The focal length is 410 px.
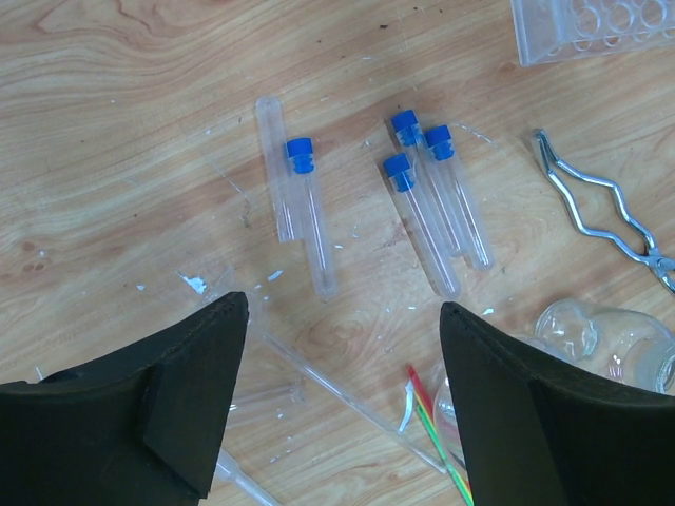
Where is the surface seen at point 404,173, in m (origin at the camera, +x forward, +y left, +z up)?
(0.221, -0.032, 0.045)

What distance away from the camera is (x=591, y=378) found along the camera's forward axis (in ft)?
0.265

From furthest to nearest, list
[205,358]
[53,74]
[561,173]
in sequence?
[561,173] > [53,74] > [205,358]

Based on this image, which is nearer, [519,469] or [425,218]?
[519,469]

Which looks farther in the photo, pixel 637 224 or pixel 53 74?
pixel 637 224

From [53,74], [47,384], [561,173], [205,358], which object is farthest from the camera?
[561,173]

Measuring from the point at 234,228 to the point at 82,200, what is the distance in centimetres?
7.8

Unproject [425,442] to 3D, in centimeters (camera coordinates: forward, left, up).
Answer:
(24.2, -4.8, -10.9)

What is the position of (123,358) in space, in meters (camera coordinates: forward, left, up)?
(0.086, 0.046, -0.021)

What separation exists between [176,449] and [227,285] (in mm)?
137

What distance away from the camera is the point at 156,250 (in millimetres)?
216

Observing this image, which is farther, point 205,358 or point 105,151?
point 105,151

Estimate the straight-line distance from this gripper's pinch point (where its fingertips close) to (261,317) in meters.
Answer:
0.089

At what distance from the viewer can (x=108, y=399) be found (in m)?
0.063

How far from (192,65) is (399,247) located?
146mm

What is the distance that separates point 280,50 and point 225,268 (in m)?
0.120

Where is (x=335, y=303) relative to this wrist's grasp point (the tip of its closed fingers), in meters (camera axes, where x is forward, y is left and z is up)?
(0.081, 0.004, -0.007)

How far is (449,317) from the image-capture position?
0.135m

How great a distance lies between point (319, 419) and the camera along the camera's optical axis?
233mm

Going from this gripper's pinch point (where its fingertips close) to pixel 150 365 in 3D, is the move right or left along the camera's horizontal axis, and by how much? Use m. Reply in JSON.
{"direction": "left", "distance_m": 0.038}

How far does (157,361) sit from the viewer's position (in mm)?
85

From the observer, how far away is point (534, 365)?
0.088 meters

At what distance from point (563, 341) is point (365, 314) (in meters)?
0.124

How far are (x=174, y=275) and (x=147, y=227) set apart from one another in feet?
0.095

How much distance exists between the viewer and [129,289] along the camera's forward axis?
216mm

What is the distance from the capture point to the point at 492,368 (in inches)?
3.79

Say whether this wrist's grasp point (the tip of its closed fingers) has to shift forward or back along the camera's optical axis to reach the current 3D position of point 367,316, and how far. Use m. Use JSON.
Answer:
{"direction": "forward", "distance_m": 0.083}
